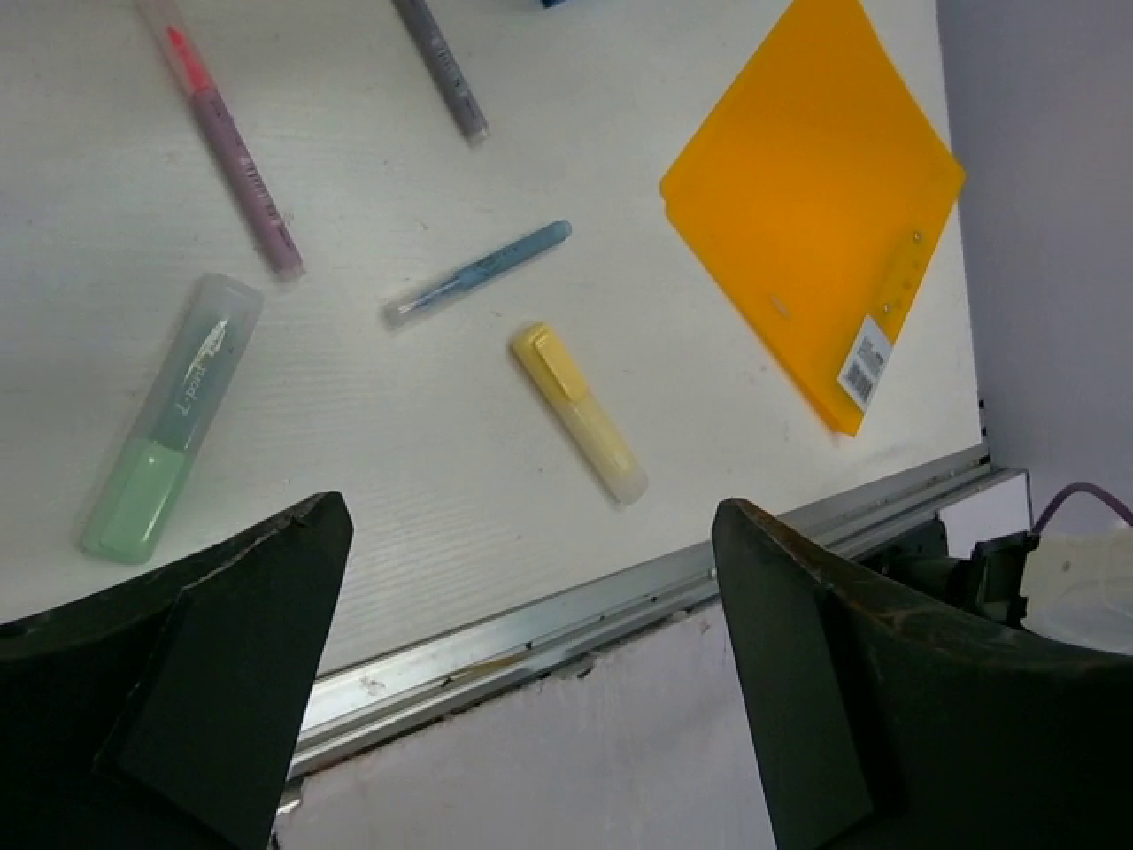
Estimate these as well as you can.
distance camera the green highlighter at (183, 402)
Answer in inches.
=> That's 10.9 inches.
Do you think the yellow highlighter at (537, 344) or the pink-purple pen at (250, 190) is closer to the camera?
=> The pink-purple pen, I think.
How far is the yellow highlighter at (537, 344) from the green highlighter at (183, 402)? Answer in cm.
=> Close to 16.8 centimetres.
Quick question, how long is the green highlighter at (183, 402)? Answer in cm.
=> close to 12.0 centimetres
